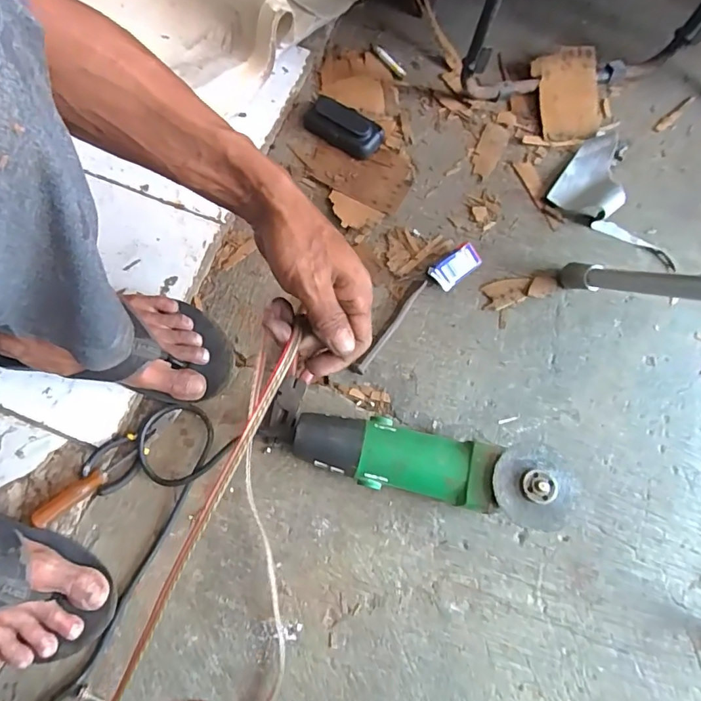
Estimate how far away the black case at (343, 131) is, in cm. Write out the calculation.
Edge pixels: (308, 107), (379, 148)
Real span ≈ 10.8 cm
Span in the image = sqrt((379 - 308)^2 + (148 - 107)^2) = 82 px
Focal length ≈ 480 px
Depth = focal length * real span / span in the image = 480 * 10.8 / 82 = 63.2 cm
